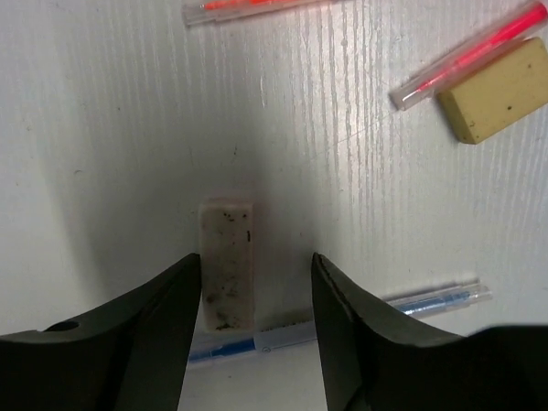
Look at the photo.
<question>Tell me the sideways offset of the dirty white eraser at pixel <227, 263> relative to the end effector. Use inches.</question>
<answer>Left: 0.4 in.</answer>
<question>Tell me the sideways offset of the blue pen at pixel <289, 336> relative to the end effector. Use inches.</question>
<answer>Right: 0.6 in.</answer>
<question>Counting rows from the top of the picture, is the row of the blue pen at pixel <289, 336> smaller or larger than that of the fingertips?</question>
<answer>Larger.</answer>
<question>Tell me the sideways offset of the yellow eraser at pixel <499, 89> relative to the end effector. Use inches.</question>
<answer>Right: 3.3 in.</answer>
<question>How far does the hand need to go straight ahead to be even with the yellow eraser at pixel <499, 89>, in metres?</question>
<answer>0.031 m.</answer>
